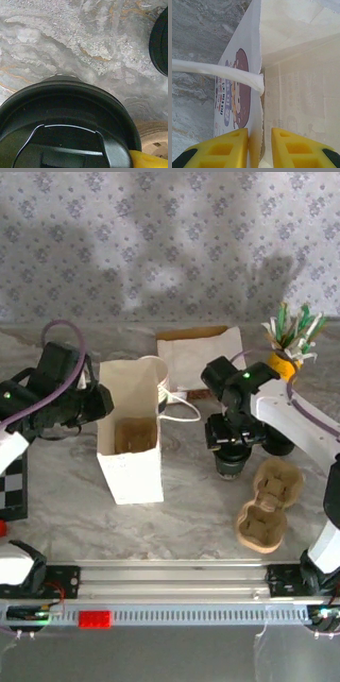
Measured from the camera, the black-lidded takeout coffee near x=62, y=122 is 74 millimetres away.
